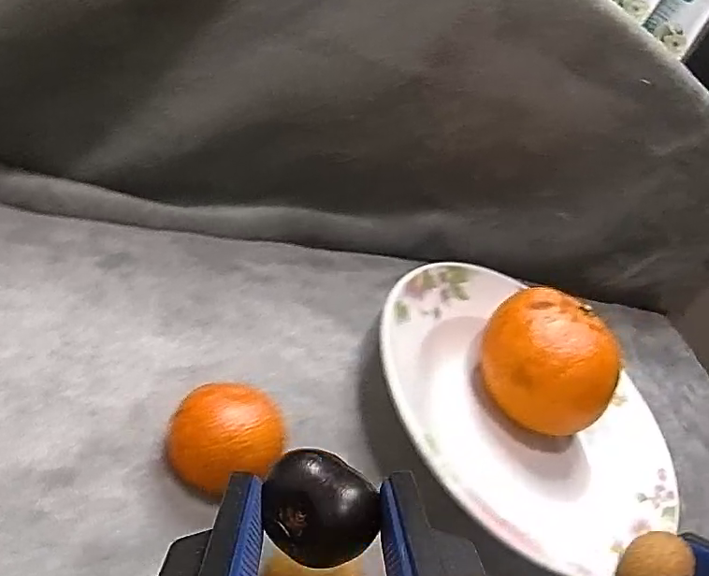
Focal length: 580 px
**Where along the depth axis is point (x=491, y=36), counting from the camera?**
Maybe 25.2 centimetres.

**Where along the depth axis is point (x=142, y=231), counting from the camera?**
Maybe 25.0 centimetres.

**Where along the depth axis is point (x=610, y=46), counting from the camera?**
Maybe 28.1 centimetres.

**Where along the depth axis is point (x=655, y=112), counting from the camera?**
Maybe 32.7 centimetres.

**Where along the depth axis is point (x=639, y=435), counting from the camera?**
Maybe 28.2 centimetres.

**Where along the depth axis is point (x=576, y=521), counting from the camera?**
Maybe 23.6 centimetres.

